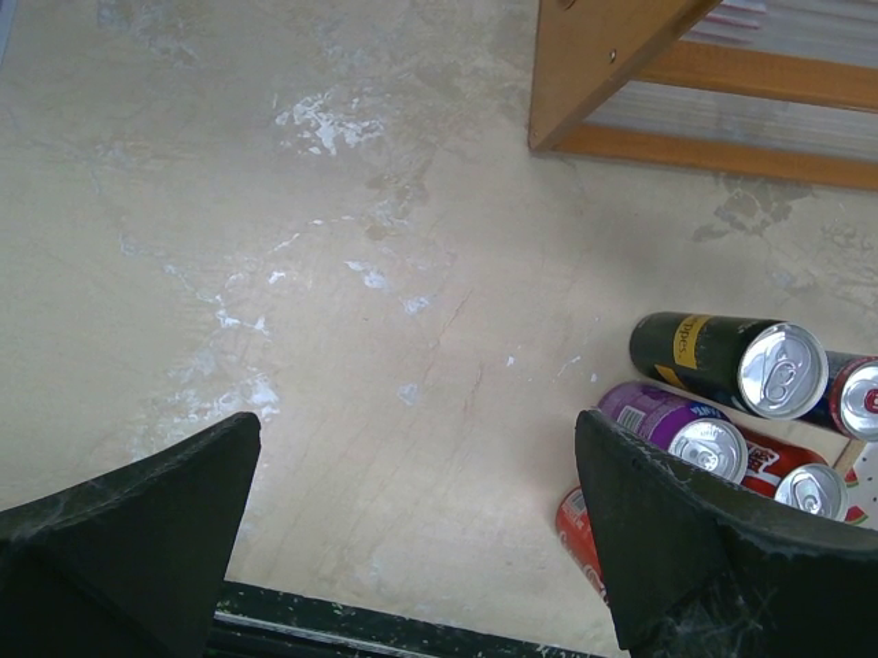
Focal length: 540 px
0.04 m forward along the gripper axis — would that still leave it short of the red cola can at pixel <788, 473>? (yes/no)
Yes.
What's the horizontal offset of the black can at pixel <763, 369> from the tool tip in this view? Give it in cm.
18.6 cm to the right.
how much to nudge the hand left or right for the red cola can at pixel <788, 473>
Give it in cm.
Around 22.8 cm to the right.
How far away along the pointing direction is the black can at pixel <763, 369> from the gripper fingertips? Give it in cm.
10.2 cm or so.
